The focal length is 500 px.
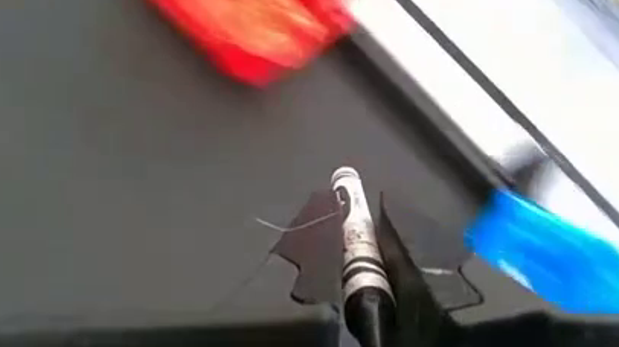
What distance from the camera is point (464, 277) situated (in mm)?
73

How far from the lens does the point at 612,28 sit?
179.8cm

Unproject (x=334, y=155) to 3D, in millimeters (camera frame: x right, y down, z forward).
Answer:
(19, -14, 369)

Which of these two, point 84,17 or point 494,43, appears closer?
point 84,17

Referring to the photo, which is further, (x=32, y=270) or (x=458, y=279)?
(x=32, y=270)

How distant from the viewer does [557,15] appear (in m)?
1.762

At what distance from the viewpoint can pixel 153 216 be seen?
0.301 m

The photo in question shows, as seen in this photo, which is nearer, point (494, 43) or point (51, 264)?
point (51, 264)

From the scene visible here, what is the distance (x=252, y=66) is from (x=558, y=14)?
5.880 ft

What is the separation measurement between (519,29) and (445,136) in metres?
1.517

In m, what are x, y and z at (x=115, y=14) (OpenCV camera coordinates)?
(-0.137, -0.112, 0.343)

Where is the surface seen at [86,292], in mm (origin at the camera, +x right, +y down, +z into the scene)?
(-119, 63, 271)

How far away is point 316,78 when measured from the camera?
39.2 centimetres

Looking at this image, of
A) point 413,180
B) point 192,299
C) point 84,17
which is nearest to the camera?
point 192,299

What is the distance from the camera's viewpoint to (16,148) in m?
0.284

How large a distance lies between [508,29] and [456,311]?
1858 mm

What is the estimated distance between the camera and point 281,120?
36.3 centimetres

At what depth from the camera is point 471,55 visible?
64.50 inches

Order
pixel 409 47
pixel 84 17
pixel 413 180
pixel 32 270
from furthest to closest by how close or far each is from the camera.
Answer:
1. pixel 409 47
2. pixel 413 180
3. pixel 84 17
4. pixel 32 270

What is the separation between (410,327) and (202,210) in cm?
24.9

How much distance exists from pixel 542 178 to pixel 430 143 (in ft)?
0.343

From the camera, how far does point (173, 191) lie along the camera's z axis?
0.311 meters

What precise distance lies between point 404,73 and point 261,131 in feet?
0.449
